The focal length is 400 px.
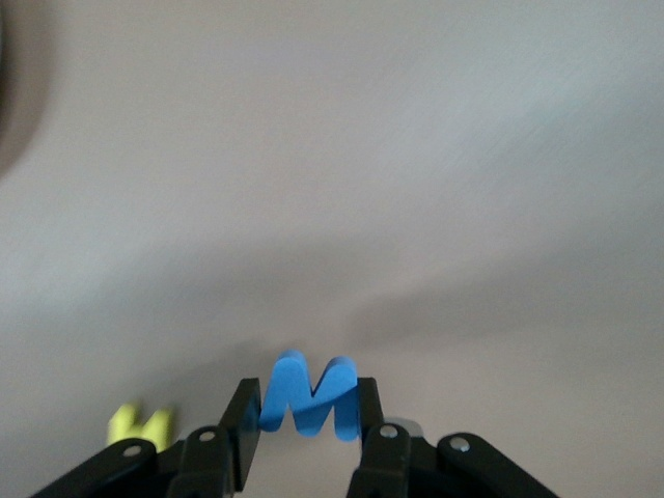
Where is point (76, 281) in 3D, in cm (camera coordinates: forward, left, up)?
(23.1, 15.0, -1.8)

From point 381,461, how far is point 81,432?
22.6 cm

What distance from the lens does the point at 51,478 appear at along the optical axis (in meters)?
0.246

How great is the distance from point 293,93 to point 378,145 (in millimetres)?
53

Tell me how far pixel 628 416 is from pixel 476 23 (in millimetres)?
231

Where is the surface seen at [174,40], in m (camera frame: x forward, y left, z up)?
(0.213, 0.086, 0.112)

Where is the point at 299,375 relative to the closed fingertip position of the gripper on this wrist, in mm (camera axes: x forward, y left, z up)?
(-22, 2, 16)

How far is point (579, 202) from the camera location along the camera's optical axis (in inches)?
8.38

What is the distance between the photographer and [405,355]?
0.227 meters

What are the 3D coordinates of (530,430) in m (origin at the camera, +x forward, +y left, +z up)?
(0.228, -0.113, -0.103)

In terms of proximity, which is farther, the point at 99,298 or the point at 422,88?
the point at 99,298

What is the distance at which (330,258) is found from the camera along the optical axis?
0.223m

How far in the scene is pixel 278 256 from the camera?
0.736 feet

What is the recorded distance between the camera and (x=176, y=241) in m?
0.226

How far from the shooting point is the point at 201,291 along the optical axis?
22.9cm

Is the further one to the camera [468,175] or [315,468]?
[315,468]

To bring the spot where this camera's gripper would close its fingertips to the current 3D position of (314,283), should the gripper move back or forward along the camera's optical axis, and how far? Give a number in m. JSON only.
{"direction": "forward", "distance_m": 0.061}

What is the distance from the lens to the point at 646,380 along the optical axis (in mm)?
222

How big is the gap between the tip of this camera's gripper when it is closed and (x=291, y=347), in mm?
67

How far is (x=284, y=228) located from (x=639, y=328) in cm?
20.3

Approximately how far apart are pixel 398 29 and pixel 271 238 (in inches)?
5.08

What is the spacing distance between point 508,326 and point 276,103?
0.176m

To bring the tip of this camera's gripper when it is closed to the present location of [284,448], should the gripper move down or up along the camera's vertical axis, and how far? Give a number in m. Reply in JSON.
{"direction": "down", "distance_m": 0.058}

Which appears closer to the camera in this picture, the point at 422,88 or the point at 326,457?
the point at 422,88

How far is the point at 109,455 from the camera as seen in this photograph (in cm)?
10.5
